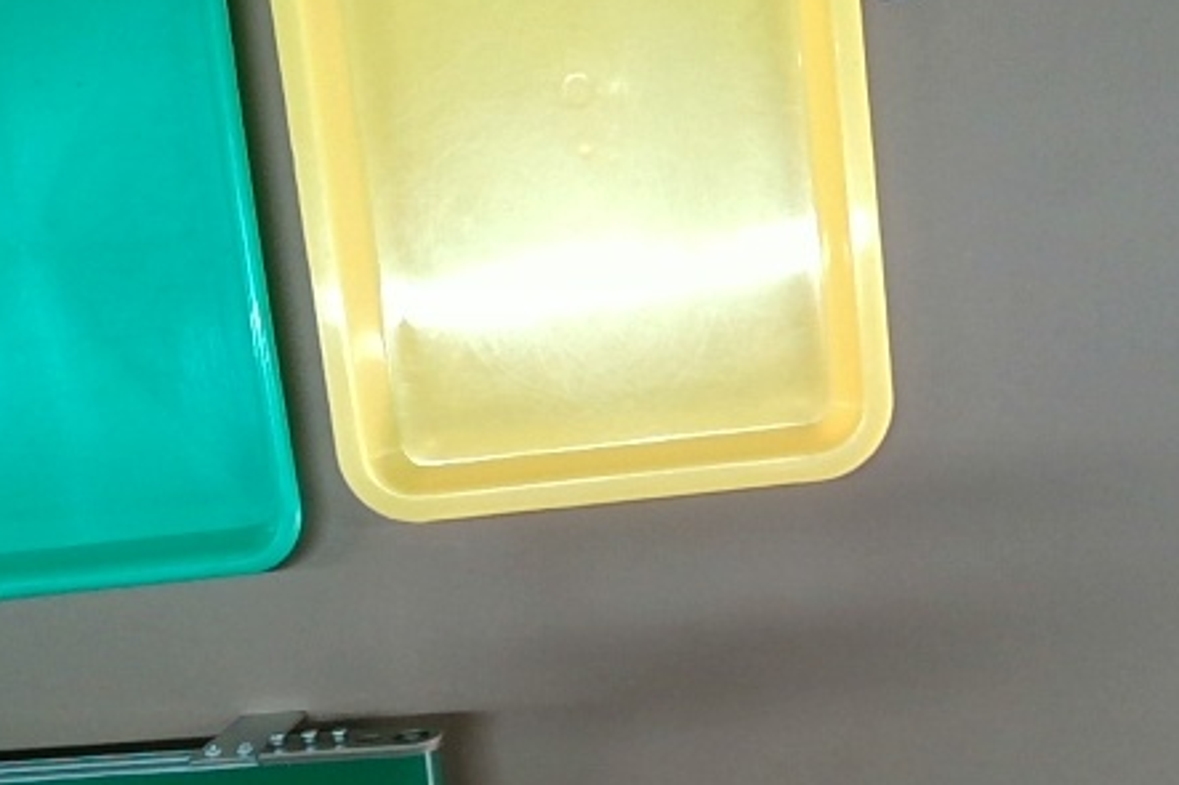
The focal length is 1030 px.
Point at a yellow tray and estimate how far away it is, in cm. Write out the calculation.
Pixel: (578, 110)
Edge pixels: (300, 193), (868, 146)
Apparent span = √((868 − 300)² + (193 − 146)²) = 570 px
True span ≈ 26.3 cm
Depth = focal length × true span / apparent span = 1030 × 26.3 / 570 = 47.5 cm
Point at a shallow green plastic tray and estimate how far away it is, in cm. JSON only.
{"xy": [46, 411], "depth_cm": 51.8}
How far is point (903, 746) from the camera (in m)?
0.533
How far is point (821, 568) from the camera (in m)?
0.522
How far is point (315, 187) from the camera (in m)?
0.476
